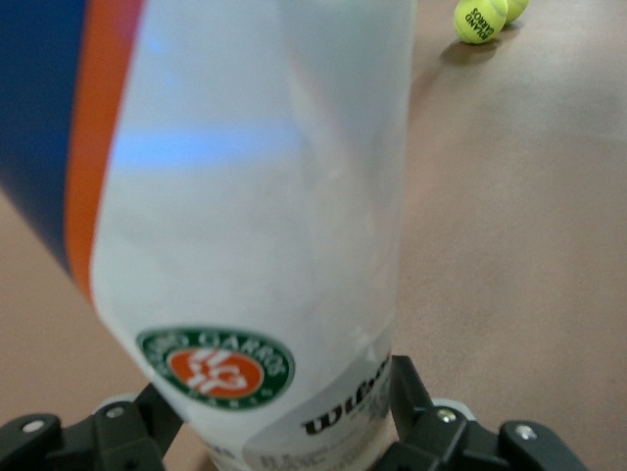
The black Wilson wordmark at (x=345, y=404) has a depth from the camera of 9.4 centimetres.
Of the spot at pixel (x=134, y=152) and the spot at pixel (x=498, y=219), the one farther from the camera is the spot at pixel (x=498, y=219).
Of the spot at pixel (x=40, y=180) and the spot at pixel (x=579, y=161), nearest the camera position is the spot at pixel (x=40, y=180).
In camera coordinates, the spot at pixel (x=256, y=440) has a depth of 9.1 centimetres.
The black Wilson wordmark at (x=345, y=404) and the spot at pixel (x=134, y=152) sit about 7.5 centimetres from each other.
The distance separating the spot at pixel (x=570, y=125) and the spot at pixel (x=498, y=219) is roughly 16.6 centimetres.
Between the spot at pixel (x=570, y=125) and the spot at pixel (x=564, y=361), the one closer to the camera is the spot at pixel (x=564, y=361).
